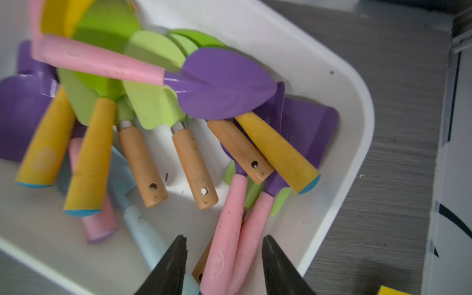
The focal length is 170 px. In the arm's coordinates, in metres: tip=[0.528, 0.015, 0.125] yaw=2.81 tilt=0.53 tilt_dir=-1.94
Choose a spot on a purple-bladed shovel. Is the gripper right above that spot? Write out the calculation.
Purple-bladed shovel: at (225, 84)
Going straight down, the gripper lands at: (226, 210)
Offset right in the picture ≈ -0.003 m
Offset up in the picture ≈ 0.109 m
Picture right, in the arm's axes = (cos(yaw), sin(yaw)) = (cos(2.81), sin(2.81)) = (-0.946, 0.326)
Picture up, in the arm's axes = (-sin(yaw), cos(yaw)) = (-0.326, -0.946)
Move = offset right × picture right + offset up × picture up = -0.003 × (-0.946, 0.326) + 0.109 × (-0.326, -0.946) = (-0.033, -0.104) m
New position = tip + move = (0.528, 0.015) + (-0.033, -0.104) = (0.495, -0.089) m
Distance to move = √((-0.033)² + (-0.104)²) = 0.109 m
Lined up (within 0.02 m)? 0.109 ≥ 0.02, so no
